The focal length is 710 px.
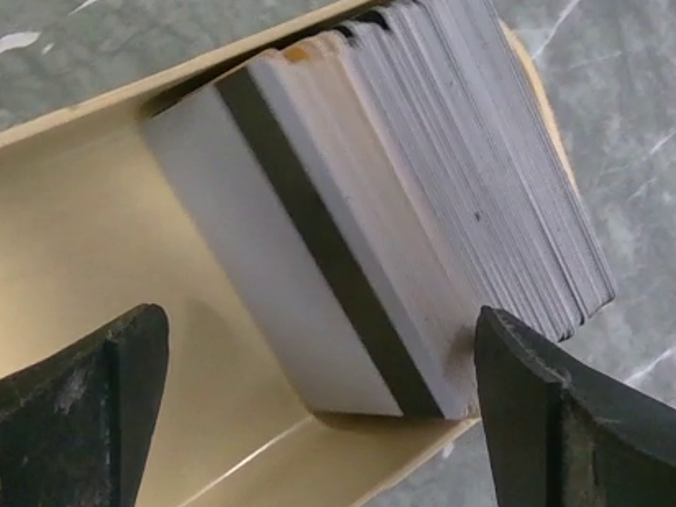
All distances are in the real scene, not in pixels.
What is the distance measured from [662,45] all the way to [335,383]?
0.188m

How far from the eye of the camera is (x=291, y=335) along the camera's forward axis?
0.584ft

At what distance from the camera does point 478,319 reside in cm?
14.4

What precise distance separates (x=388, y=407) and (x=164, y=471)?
58 millimetres

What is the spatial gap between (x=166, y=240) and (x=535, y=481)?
107 mm

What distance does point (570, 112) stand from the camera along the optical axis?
9.56 inches

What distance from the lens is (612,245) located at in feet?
0.835

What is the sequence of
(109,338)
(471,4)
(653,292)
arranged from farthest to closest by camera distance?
(653,292) > (471,4) > (109,338)

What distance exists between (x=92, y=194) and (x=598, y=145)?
0.173 meters

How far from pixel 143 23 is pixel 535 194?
10.3 centimetres

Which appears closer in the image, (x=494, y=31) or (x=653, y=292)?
(x=494, y=31)

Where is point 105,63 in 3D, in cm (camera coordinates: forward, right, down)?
(17.0, -5.6, -4.6)

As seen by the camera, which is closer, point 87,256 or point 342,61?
point 342,61

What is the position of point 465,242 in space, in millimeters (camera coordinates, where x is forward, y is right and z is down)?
(151, 27, -2)

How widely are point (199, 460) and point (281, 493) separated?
0.077 feet

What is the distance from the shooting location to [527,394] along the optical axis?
0.105m

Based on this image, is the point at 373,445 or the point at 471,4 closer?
the point at 471,4

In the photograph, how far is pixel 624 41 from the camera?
0.836 ft

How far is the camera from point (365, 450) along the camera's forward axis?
17.5cm

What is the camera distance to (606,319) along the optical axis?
25.4 centimetres

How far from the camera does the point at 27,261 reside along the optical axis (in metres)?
0.160

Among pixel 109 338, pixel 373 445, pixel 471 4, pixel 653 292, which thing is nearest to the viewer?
pixel 109 338

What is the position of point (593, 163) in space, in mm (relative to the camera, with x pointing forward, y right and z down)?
(249, 90, -32)
